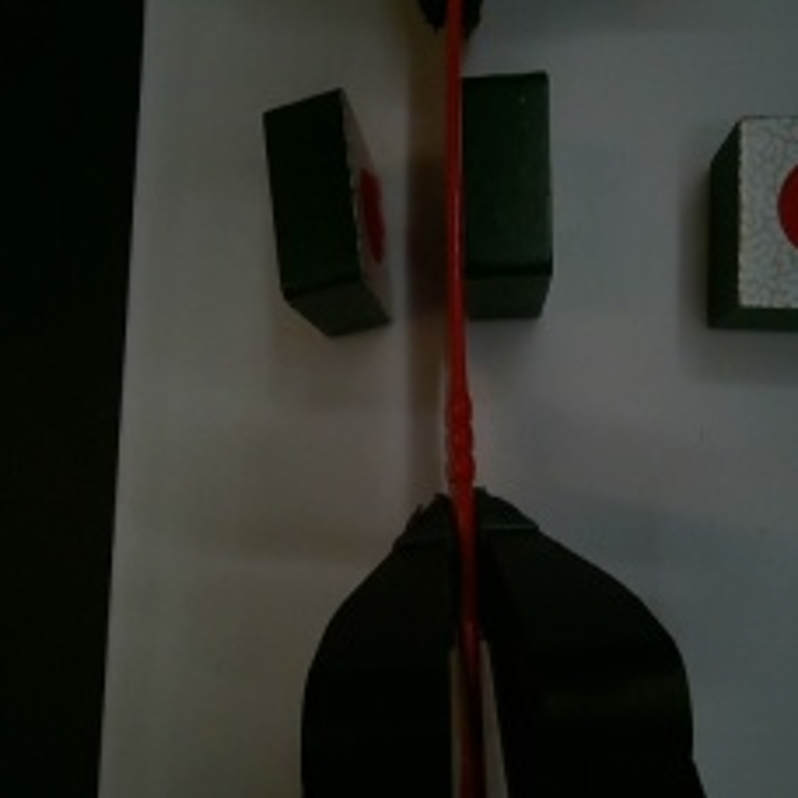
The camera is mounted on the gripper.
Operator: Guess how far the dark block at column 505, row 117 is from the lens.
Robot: 11.3 centimeters
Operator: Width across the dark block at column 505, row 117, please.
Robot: 1.7 centimeters
